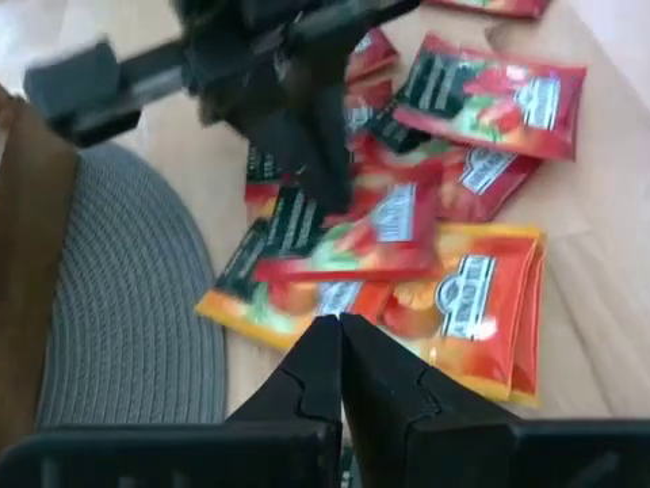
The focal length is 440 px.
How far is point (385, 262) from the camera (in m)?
0.165
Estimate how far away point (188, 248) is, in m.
0.213
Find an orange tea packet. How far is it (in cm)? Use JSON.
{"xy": [450, 316], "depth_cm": 15.3}
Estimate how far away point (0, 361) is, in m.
0.176
